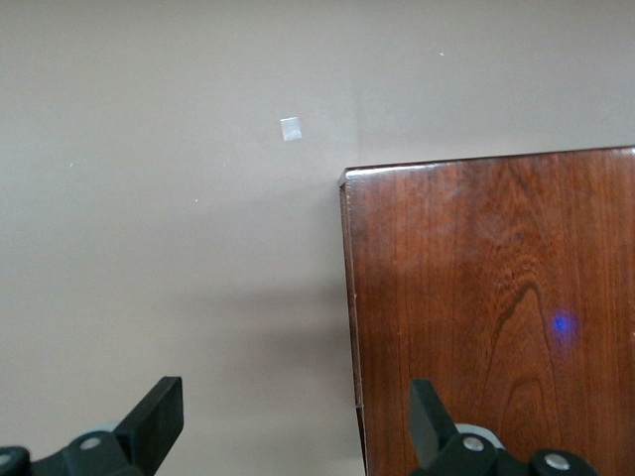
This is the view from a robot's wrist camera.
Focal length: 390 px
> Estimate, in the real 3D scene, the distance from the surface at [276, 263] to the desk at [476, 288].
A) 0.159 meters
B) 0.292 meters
B) 0.292 meters
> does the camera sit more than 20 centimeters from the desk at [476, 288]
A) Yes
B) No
A) Yes
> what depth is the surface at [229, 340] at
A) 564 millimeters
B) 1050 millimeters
A) 564 millimeters
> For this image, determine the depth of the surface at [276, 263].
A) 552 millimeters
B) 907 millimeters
A) 552 millimeters
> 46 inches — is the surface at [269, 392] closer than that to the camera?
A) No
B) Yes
B) Yes
